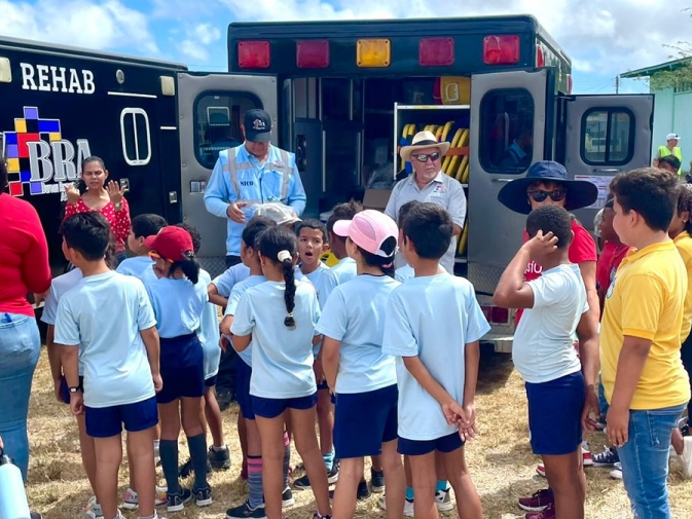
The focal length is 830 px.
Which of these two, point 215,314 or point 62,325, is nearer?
point 62,325

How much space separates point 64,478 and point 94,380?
1.45 m

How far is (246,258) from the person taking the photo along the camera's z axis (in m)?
4.05

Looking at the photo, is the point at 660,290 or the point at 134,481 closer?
the point at 660,290

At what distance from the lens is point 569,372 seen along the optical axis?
11.0 ft

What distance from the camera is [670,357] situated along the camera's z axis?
10.0 feet

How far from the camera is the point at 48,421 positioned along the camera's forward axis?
5900 millimetres

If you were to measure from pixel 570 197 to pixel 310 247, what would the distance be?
128 cm

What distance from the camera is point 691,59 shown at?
20104 mm

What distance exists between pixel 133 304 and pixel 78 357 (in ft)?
1.12

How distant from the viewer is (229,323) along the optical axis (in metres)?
3.94

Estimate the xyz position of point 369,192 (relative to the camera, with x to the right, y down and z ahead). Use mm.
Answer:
(217, -599, 7516)

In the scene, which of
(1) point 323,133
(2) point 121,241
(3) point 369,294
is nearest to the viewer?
(3) point 369,294

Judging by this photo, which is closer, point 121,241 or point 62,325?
point 62,325

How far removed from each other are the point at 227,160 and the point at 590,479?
10.6 feet

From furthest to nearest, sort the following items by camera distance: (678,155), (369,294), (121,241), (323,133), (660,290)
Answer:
(678,155) → (323,133) → (121,241) → (369,294) → (660,290)

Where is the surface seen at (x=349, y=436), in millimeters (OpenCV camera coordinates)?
(15, 770, 3596)

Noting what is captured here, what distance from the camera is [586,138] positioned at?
328 inches

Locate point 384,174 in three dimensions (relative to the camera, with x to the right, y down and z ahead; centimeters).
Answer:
(37, -82, 801)

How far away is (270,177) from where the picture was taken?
5964mm

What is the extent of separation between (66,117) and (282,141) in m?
1.79

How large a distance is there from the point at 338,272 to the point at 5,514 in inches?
73.6

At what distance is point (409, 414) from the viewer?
3.35 m
